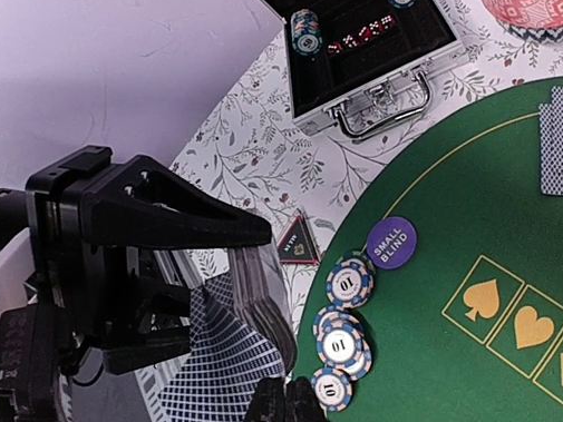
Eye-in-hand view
Along the camera's viewing axis, the open case @ <368, 43> is 41.5 cm out.
Along the camera's viewing axis, the purple small blind button @ <390, 241> is 31.8 cm out.
Along the camera's viewing axis, the surface at <238, 202> is 46.8 cm out.
Along the camera's viewing axis, the surface at <206, 96> is 64.4 cm out.
Along the camera's viewing axis, the surface at <327, 290> is 32.3 cm out.
Along the camera's viewing axis, the surface at <182, 78> is 60.3 cm out.
